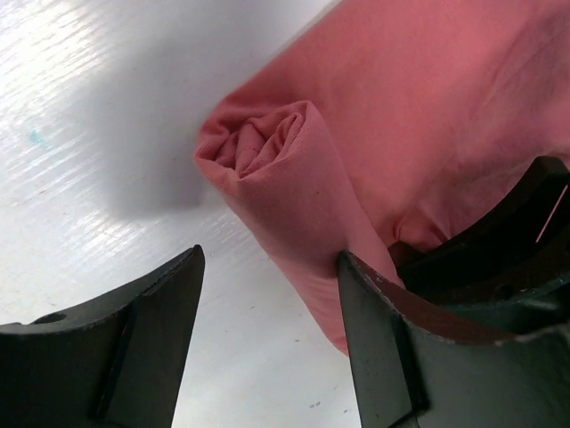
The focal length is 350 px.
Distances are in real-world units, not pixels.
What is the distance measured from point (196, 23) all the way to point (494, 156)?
185mm

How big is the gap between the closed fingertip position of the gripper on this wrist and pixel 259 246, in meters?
0.048

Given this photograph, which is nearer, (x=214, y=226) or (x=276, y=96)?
(x=276, y=96)

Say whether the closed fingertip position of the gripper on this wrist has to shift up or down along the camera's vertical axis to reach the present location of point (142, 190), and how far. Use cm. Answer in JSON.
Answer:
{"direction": "up", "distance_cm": 2.9}

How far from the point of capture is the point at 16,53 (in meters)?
0.121

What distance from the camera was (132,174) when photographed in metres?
0.153

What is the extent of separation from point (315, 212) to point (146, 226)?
83 mm

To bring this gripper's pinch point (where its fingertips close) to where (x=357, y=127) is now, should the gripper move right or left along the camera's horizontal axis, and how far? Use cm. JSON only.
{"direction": "right", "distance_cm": 4.3}

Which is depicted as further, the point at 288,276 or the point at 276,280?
the point at 276,280

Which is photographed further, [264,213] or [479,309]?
[479,309]

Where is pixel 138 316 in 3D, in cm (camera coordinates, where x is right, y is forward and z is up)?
(-3.6, 8.5, -2.5)

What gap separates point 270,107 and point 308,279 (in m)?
0.081

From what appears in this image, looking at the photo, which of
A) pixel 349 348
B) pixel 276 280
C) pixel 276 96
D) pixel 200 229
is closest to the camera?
pixel 349 348

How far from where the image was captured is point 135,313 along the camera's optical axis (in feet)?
0.275

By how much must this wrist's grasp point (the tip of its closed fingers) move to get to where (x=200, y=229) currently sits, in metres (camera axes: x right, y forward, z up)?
(-0.036, 0.028, 0.011)

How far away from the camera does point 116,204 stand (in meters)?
0.157

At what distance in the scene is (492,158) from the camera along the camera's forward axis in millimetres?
212

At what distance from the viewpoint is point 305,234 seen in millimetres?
144

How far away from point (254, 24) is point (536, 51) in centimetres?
16.3

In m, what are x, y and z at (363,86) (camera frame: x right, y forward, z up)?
(0.038, 0.166, 0.062)

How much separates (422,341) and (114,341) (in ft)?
0.203

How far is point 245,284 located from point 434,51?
0.524 ft

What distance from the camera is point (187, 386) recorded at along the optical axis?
0.739 feet

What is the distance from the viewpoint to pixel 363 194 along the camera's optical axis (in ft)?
0.638

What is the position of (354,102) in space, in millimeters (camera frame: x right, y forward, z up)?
(34, 169, 55)

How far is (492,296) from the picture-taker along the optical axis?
159 millimetres

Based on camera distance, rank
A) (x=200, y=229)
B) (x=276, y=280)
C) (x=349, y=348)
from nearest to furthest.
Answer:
(x=349, y=348), (x=200, y=229), (x=276, y=280)
